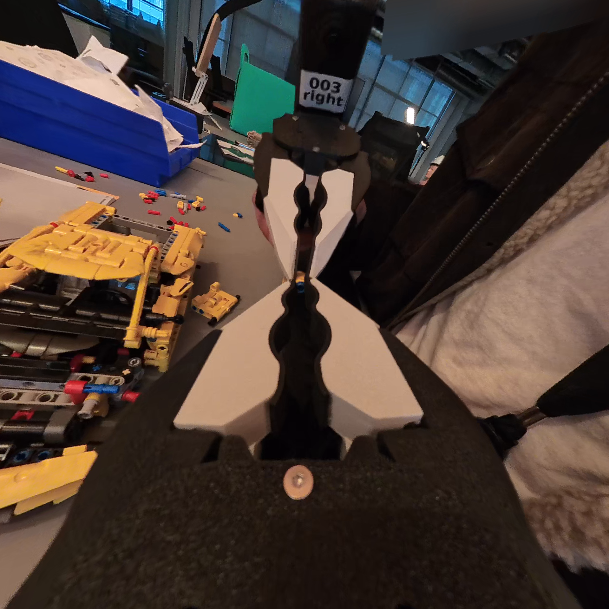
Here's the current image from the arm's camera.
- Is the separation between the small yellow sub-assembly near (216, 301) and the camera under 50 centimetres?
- yes
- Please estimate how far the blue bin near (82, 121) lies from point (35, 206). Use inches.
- 7.1 inches
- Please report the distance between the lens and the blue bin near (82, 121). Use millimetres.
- 375 millimetres
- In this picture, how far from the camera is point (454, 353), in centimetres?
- 21.3 centimetres
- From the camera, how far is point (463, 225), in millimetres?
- 239 millimetres
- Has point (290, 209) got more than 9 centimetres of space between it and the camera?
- yes
